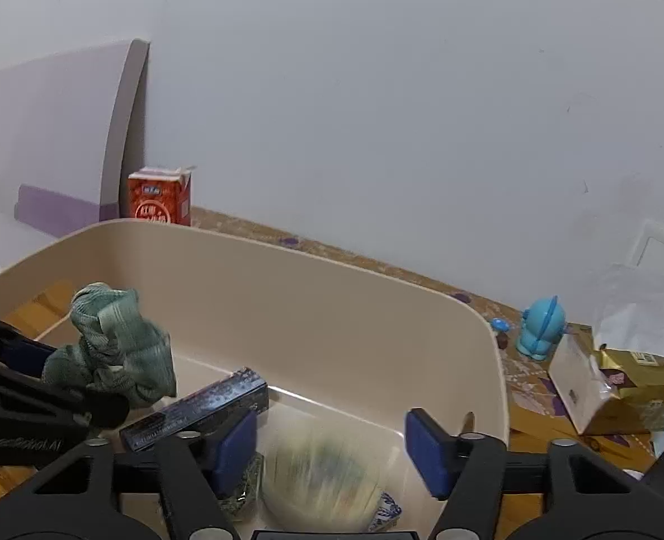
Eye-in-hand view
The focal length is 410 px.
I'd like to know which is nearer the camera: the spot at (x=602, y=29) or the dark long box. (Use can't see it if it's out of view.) dark long box
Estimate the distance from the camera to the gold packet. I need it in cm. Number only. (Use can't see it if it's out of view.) 28.9
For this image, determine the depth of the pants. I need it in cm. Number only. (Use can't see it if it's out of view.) can't see it
